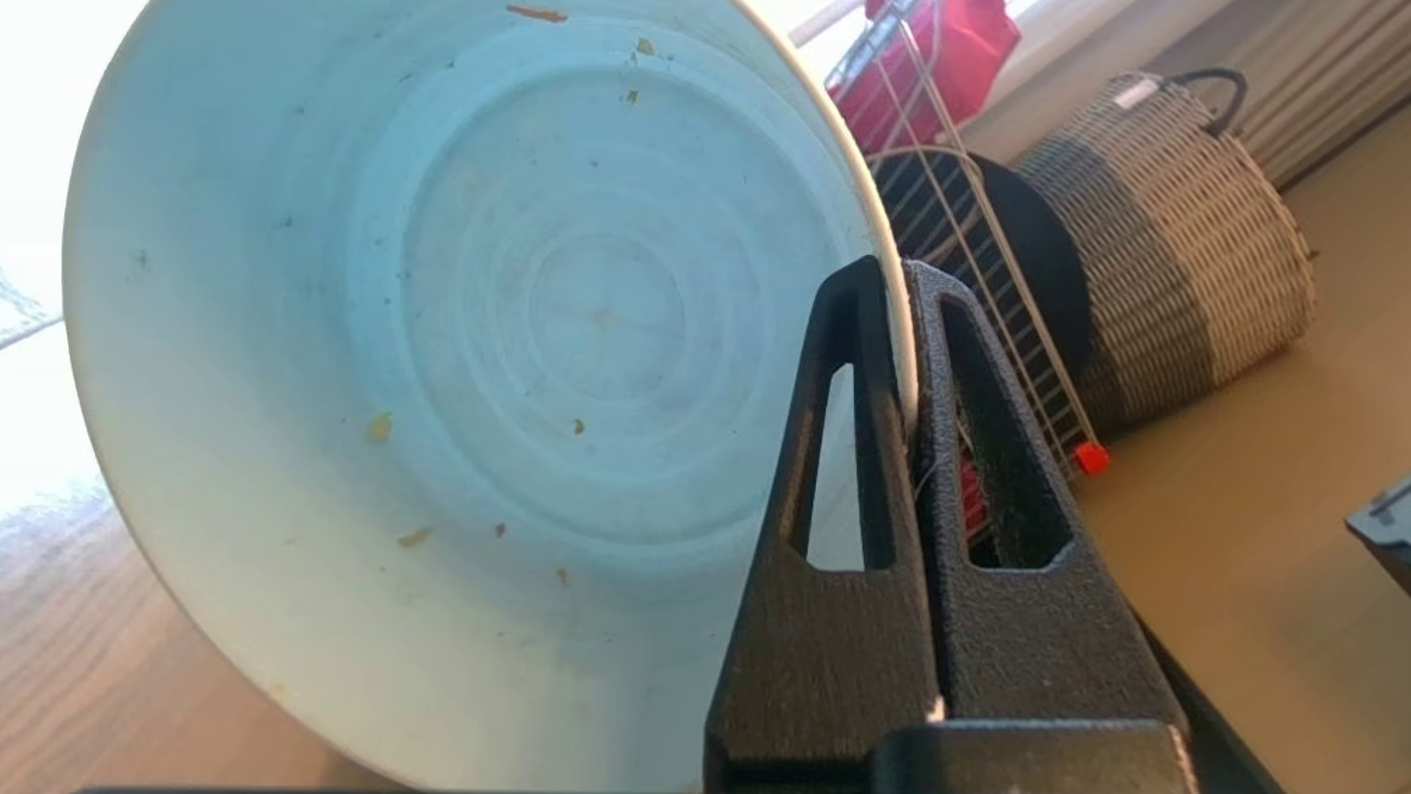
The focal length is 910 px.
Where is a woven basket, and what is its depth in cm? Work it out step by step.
Position in the image: (1151, 182)
Opposite edges: (1098, 99), (1220, 383)
Span in pixels = sqrt((1220 - 1098)^2 + (383 - 99)^2) = 309 px
Actual span: about 36.7 cm
Distance = focal length * actual span / span in pixels = 910 * 36.7 / 309 = 108.1 cm
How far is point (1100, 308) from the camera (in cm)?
100.4
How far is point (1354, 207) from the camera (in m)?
1.162
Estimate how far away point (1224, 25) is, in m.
1.156
